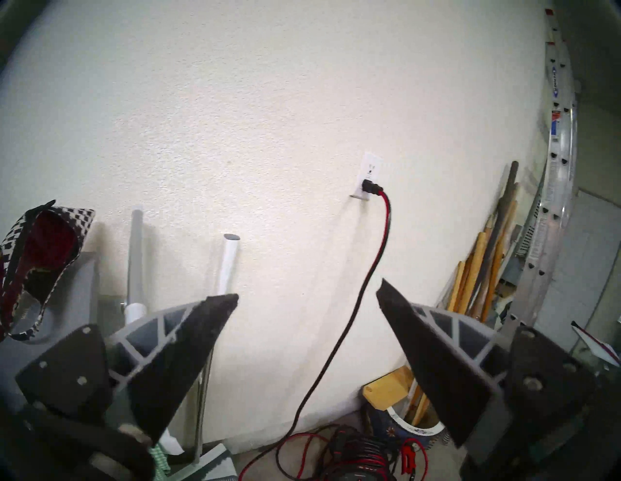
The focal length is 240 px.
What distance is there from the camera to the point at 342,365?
2.927ft

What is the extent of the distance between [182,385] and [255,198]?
0.420 metres

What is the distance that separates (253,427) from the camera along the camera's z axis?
2.565 ft

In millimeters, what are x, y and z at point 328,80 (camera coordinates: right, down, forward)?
(42, -310, 446)

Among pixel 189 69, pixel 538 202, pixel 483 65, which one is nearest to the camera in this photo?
pixel 189 69

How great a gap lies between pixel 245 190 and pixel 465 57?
773 mm

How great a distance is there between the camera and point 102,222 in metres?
0.347

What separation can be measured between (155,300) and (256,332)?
266mm

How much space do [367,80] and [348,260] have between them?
0.450 m

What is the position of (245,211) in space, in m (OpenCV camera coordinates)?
(-0.123, -0.048, 0.468)

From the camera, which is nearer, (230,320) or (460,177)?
(230,320)

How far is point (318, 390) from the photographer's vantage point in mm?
891

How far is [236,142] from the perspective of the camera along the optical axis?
1.350 feet

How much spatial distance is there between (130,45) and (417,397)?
5.244ft

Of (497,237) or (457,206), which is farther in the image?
(497,237)

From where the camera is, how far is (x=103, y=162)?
0.319 metres

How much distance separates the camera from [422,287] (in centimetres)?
96.3

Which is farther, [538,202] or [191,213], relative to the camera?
[538,202]

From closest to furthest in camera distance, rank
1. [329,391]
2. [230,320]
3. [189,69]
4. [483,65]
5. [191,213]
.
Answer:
1. [189,69]
2. [191,213]
3. [230,320]
4. [483,65]
5. [329,391]

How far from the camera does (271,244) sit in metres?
0.527

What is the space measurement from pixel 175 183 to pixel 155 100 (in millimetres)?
135

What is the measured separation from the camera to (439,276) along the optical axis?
101.0 centimetres

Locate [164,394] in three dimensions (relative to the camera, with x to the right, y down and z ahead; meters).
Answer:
(-0.045, 0.050, 0.064)
